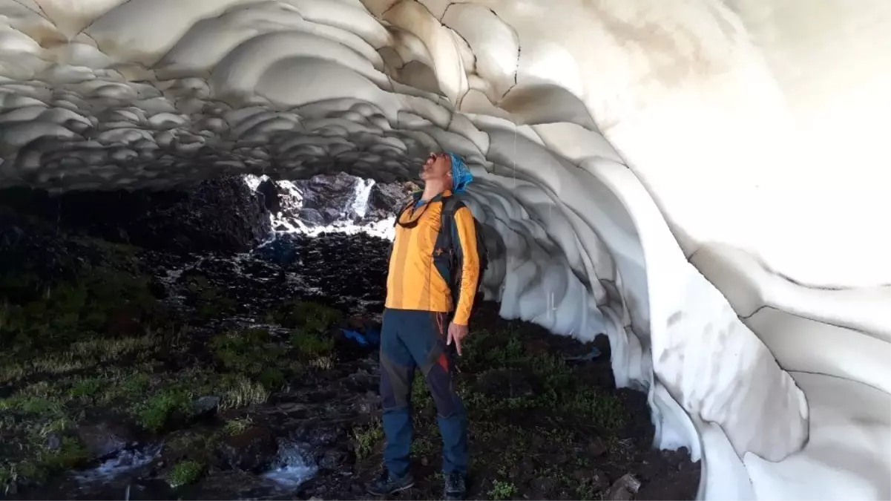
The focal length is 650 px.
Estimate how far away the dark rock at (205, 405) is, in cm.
599.6
